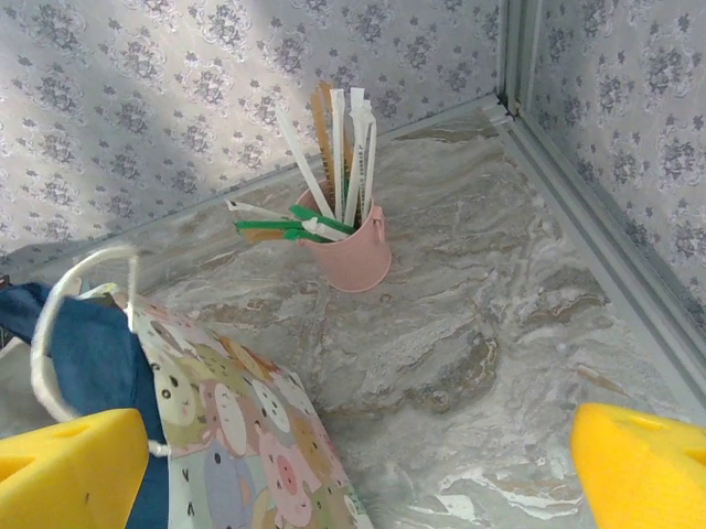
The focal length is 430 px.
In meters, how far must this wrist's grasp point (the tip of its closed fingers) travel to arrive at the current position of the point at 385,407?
0.390

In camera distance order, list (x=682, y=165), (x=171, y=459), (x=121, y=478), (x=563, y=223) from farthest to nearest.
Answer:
(x=563, y=223) > (x=682, y=165) > (x=171, y=459) > (x=121, y=478)

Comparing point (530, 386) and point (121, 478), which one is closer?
point (121, 478)

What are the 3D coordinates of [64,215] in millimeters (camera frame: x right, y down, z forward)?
(-465, -80, 684)

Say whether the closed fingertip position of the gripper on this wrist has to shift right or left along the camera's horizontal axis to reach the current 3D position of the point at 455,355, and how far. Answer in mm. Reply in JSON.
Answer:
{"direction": "right", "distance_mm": 110}

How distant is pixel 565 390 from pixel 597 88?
1.158ft

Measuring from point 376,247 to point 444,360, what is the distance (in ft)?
0.487

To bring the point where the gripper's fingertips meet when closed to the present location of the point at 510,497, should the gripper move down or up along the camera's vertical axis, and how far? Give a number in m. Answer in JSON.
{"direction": "down", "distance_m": 0.179}

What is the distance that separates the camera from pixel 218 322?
1.890ft

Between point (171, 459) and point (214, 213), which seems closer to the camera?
point (171, 459)

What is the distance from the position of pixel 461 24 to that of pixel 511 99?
5.82 inches

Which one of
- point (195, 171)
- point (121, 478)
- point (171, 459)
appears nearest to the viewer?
point (121, 478)

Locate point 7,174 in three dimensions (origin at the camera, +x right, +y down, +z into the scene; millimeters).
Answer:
(-495, -129, 607)

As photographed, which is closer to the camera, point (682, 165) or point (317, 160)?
point (682, 165)

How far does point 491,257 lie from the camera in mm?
526

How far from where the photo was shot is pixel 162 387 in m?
0.209

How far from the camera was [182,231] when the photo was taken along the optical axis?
2.240 ft

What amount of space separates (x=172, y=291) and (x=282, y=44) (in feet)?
1.229

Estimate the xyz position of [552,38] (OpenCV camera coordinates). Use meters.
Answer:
(0.258, -0.297, 0.557)

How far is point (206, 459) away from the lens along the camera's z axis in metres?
0.212

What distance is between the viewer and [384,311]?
523 mm

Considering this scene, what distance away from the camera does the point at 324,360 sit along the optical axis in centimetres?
50.9

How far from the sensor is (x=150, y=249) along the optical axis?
68.2cm

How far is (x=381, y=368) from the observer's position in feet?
1.599

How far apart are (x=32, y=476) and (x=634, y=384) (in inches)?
19.06

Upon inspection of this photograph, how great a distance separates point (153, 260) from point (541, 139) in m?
0.614

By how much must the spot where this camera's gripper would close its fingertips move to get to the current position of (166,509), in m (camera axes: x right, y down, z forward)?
(-0.079, 0.066, 0.083)
